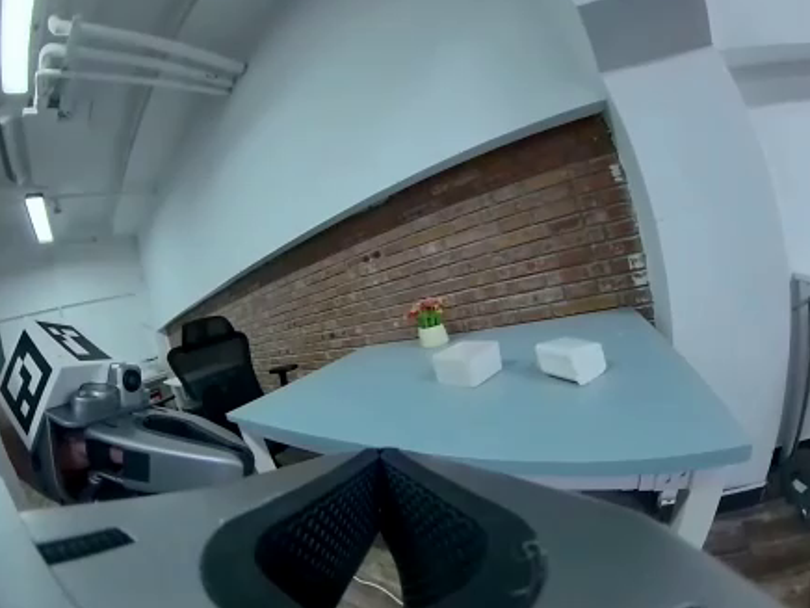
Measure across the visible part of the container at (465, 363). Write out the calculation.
True span ≈ 16.1 cm
Edge pixels: (431, 364), (500, 364)
Span in the image = 500 − 431 = 69 px
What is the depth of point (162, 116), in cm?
181.8
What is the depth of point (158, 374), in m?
3.50
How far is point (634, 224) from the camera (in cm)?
72.2
